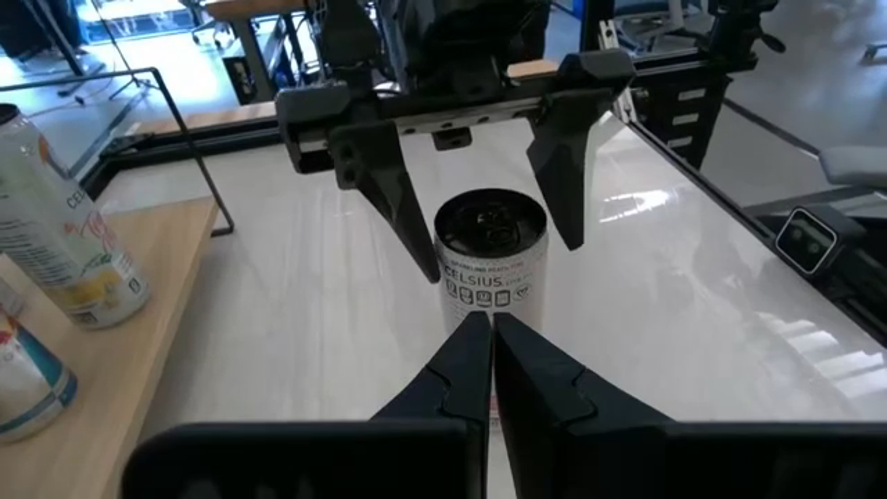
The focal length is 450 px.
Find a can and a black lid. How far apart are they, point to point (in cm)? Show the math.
Can: pixel (478, 265), depth ≈ 21.1 cm
Black lid: pixel (7, 108), depth ≈ 26.5 cm
Difference in the image plane ≈ 29.2 cm
Depth difference = 26.5 - 21.1 = 5.4 cm
Distance = √(difference in the image plane² + depth difference²) = √(29.2² + 5.4²) = 29.7 cm
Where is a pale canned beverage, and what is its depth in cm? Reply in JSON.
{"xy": [60, 243], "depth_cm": 28.8}
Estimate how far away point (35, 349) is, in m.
0.269
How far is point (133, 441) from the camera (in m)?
0.279
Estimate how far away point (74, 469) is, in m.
0.257
